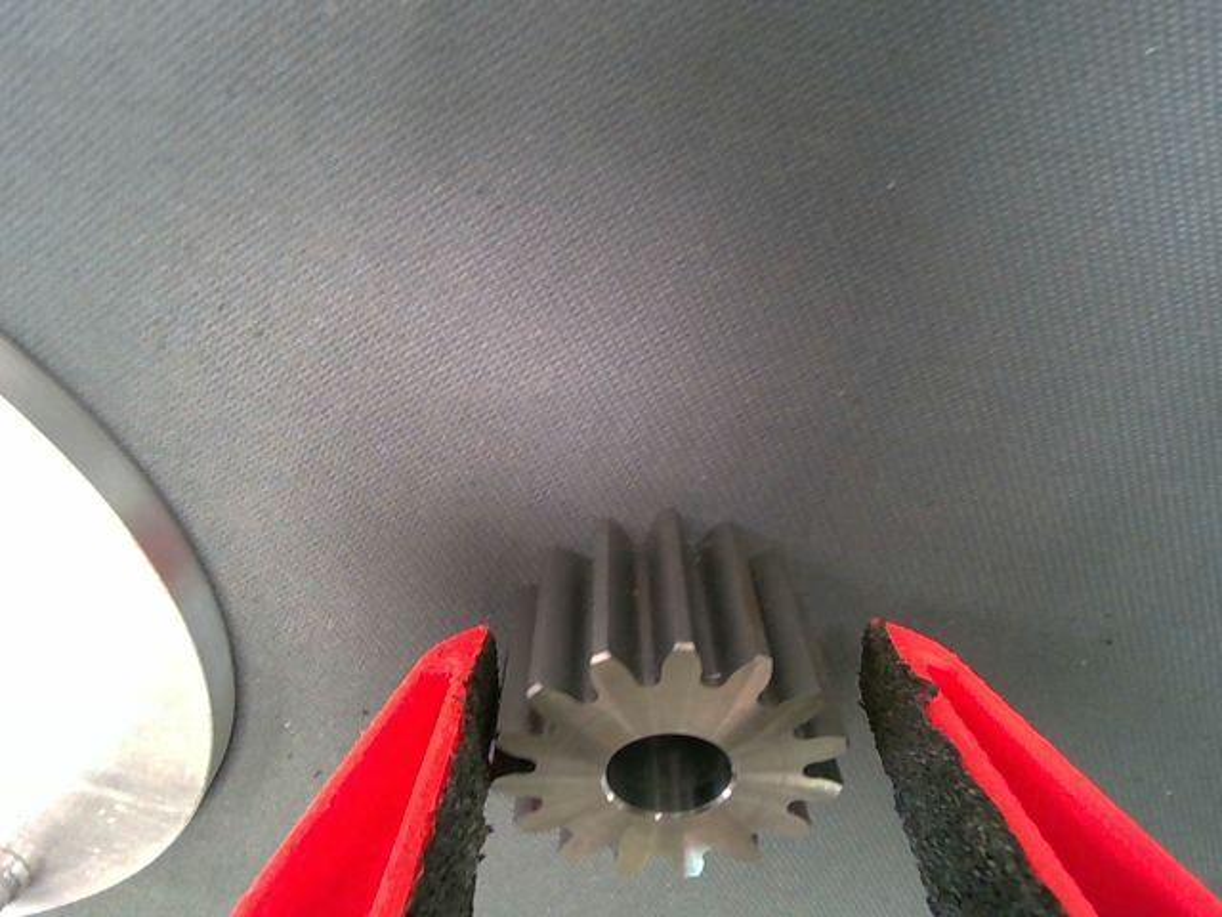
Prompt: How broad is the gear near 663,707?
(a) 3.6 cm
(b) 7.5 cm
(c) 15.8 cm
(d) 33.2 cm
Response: a

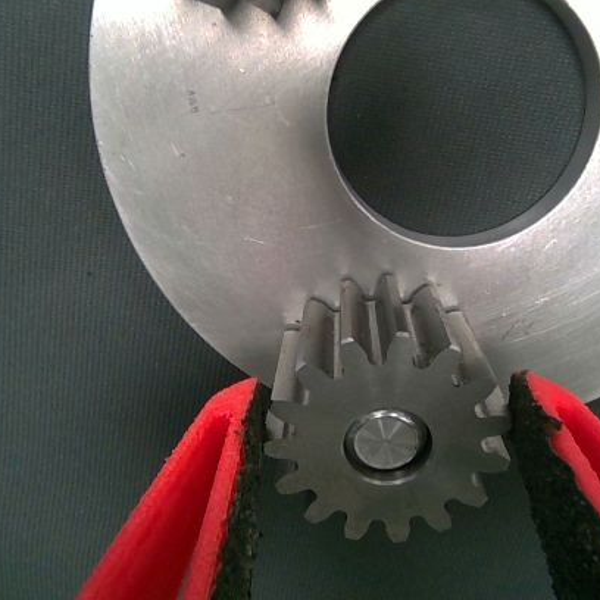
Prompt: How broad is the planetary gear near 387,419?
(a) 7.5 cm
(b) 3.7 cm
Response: b

